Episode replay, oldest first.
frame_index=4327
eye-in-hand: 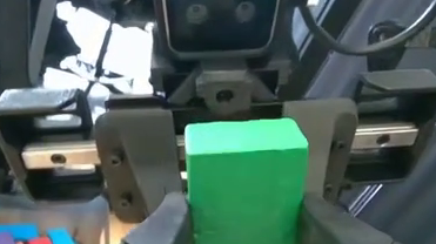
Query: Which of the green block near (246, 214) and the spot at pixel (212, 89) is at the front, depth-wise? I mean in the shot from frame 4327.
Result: green block near (246, 214)
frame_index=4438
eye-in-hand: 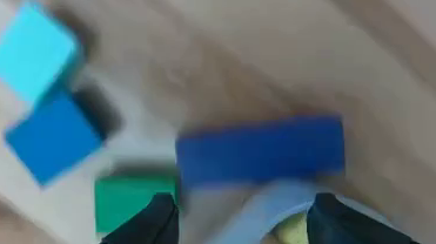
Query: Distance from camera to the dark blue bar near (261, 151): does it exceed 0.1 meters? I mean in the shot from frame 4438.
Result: Yep.
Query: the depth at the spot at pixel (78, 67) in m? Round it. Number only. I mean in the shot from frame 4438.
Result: 0.18
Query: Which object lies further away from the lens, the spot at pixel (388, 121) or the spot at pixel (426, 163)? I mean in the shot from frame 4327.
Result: spot at pixel (426, 163)
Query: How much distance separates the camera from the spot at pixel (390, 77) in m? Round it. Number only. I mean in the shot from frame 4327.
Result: 0.17
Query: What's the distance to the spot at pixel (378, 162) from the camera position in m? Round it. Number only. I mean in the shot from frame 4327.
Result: 0.20
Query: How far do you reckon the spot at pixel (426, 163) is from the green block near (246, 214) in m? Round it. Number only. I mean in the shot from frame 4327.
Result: 2.05
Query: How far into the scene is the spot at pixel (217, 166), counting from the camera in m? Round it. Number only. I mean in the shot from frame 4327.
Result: 0.09
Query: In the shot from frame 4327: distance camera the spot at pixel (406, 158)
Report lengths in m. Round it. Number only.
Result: 0.19
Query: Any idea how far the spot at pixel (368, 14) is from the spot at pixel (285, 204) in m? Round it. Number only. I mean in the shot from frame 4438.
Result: 0.09
